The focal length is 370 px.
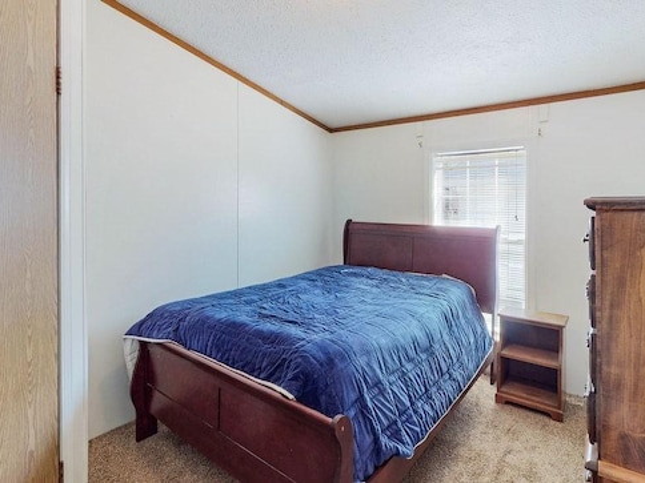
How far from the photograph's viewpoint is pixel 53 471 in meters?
1.41

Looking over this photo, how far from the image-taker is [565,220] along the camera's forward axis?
2876 mm

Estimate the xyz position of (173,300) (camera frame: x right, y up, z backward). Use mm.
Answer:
(-1081, -429, -2787)

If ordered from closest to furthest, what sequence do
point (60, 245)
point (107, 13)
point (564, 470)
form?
point (60, 245)
point (564, 470)
point (107, 13)

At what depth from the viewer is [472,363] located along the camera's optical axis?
238 centimetres

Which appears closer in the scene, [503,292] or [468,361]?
[468,361]

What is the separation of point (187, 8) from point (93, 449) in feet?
8.91

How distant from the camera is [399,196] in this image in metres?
3.82

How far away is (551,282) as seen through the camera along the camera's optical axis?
296cm

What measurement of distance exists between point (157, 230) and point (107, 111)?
81cm

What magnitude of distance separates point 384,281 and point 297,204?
136cm

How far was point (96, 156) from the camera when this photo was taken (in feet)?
7.70

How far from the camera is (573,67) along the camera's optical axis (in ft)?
8.07

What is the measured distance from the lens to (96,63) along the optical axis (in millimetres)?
2327

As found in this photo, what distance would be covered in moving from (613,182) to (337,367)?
8.48 feet

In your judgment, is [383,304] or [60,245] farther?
[383,304]

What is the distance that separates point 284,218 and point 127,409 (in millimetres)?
2023

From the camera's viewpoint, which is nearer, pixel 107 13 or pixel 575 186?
pixel 107 13

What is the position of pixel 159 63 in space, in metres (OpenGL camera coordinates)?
(-1.12, 1.24, -2.64)

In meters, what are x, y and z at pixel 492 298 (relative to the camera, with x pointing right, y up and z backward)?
(1.41, -0.47, -3.04)

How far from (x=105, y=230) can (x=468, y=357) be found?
7.95ft

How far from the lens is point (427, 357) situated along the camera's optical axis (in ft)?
6.48

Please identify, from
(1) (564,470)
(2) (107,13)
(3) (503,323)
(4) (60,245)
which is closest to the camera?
(4) (60,245)
